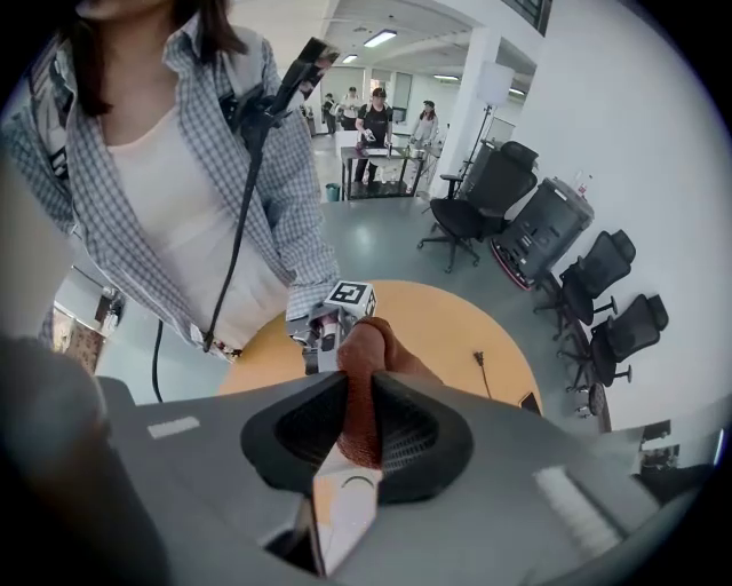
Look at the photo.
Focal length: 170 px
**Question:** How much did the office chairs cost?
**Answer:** Can't tell from the photo.

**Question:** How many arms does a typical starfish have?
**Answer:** Usually five.

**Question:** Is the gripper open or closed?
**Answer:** Mostly closed, pinching something reddish-brown.

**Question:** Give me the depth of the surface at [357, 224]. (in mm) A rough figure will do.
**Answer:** Along the camera's viewing axis, the surface at [357, 224] is 1813 mm out.

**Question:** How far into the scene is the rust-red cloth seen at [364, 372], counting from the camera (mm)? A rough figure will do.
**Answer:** The rust-red cloth seen at [364, 372] has a depth from the camera of 102 mm.

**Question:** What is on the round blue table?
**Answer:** The round table is tan, not blue.

